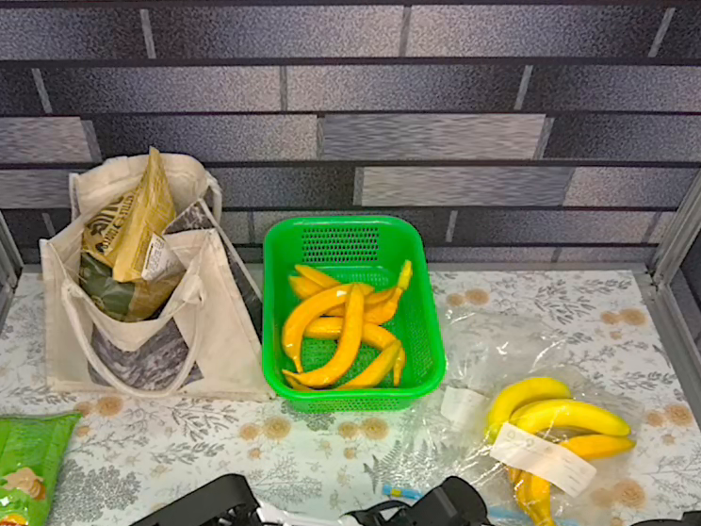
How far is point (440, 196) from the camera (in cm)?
116.6
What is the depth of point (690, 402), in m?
1.065
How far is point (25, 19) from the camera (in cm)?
92.3
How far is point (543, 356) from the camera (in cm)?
107.2
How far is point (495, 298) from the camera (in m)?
1.190
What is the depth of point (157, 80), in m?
1.002
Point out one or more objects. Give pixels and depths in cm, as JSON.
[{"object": "green plastic basket", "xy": [362, 251], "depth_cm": 121.5}, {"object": "green chips bag", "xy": [1, 478], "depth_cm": 90.4}, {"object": "beige canvas tote bag", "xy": [202, 338], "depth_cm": 92.0}, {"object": "snack packets in tote", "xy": [119, 231], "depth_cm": 95.1}]
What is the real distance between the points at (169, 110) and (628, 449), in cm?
83.2
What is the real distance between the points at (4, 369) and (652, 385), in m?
1.034
